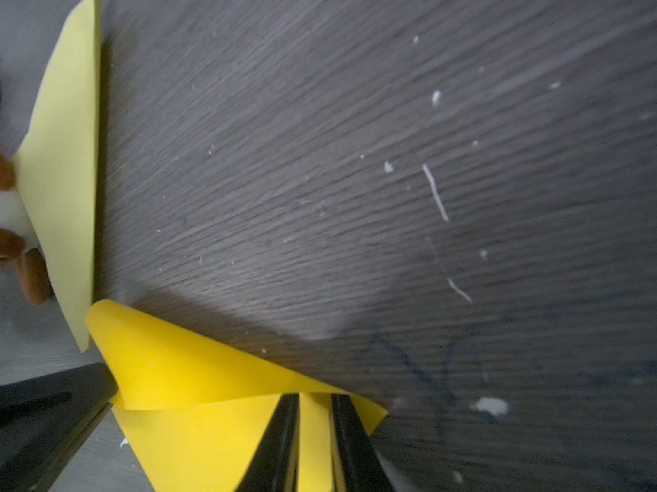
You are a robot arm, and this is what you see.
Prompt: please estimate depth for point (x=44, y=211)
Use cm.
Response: 18.2 cm

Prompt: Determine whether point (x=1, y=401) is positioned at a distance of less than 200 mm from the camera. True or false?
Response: True

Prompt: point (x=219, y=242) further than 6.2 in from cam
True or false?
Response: False

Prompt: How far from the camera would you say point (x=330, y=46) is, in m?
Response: 0.093 m

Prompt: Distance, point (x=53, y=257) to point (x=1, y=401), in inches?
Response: 4.1 in

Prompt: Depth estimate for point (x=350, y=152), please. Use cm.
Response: 9.2 cm

